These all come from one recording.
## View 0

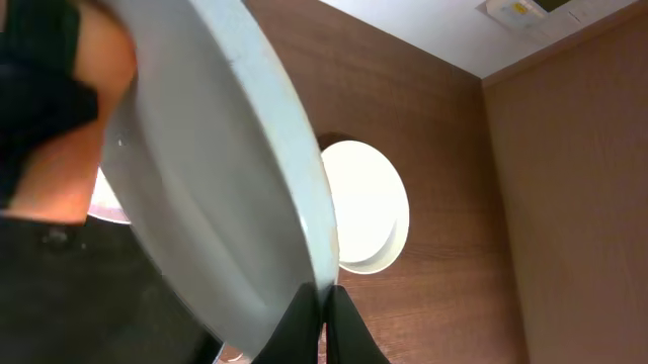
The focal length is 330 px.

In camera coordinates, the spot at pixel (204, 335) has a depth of 32 cm.
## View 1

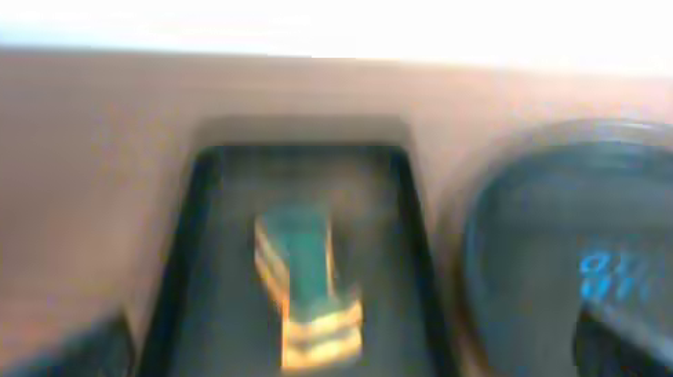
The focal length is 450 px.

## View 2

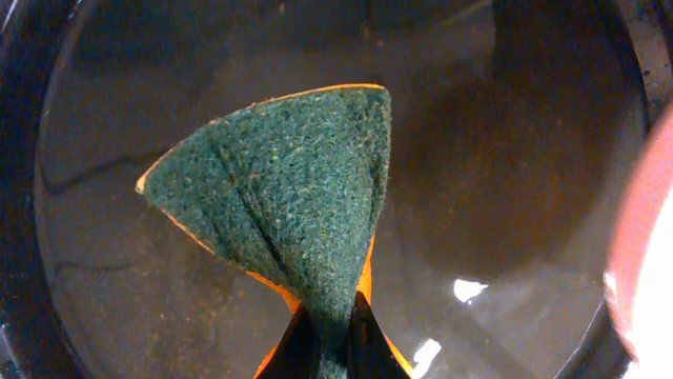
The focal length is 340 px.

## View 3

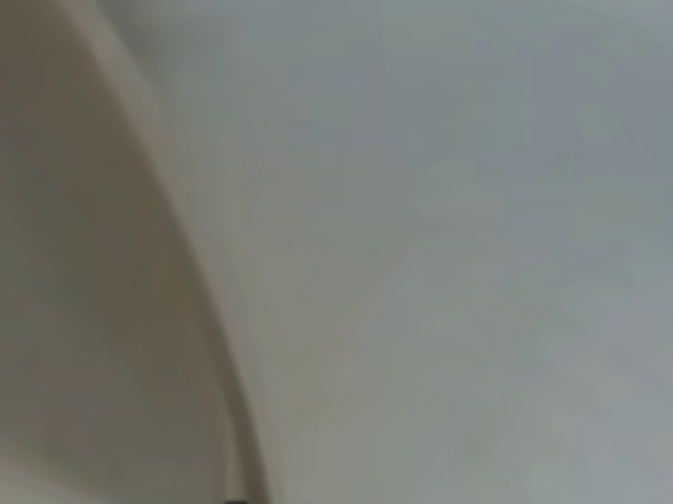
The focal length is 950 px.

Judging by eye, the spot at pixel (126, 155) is 10 cm from the camera.
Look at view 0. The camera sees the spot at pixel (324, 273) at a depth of 9 cm.
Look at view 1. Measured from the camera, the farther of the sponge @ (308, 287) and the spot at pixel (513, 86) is the spot at pixel (513, 86).
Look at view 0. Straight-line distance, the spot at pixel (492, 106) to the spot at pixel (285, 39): 54 cm.
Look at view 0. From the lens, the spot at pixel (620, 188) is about 57 cm away.
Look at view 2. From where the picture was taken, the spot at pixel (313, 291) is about 8 cm away.
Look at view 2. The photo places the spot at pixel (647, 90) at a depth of 21 cm.
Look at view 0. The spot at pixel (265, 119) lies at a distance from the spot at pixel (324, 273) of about 4 cm.
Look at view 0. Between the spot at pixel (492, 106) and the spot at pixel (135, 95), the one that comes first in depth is the spot at pixel (135, 95).
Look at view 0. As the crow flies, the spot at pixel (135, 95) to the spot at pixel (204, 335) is 26 cm.
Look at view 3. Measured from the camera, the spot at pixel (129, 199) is 10 cm away.
